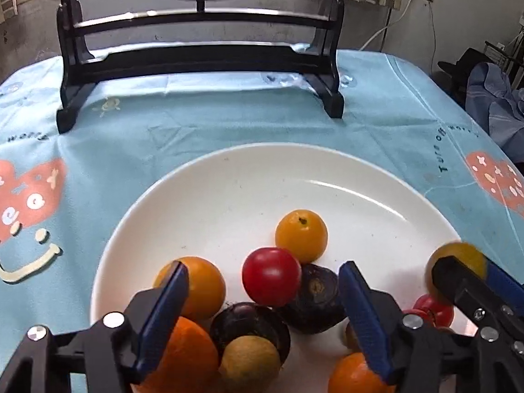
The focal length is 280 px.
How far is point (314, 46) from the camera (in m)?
0.374
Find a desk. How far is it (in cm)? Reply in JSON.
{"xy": [216, 116], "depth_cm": 30.3}
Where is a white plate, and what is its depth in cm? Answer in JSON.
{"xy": [354, 176], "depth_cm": 23.1}
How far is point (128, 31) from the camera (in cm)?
76.9
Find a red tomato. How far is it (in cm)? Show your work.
Position in the image: (272, 276)
Edge pixels: (241, 277), (301, 277)
Size in pixels = 301 − 241 = 60 px
True size ≈ 3.0 cm
Distance = focal length × true size / size in pixels = 280 × 3.0 / 60 = 14.0 cm
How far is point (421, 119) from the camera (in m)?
0.353
